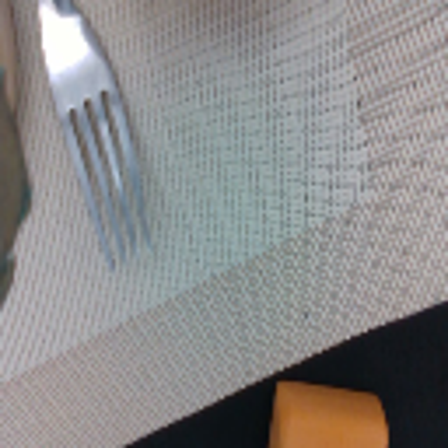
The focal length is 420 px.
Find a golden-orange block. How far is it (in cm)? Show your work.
Location: (327, 418)
Endpoints: (274, 414), (383, 414)
Span in pixels = 383 − 274 = 109 px
Real span ≈ 4.5 cm
Depth = focal length × real span ÷ span in pixels = 420 × 4.5 ÷ 109 = 17.3 cm
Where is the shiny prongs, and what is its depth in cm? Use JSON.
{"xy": [96, 148], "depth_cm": 18.6}
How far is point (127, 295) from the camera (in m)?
0.20
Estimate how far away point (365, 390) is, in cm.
19.1
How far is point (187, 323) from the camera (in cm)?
19.3
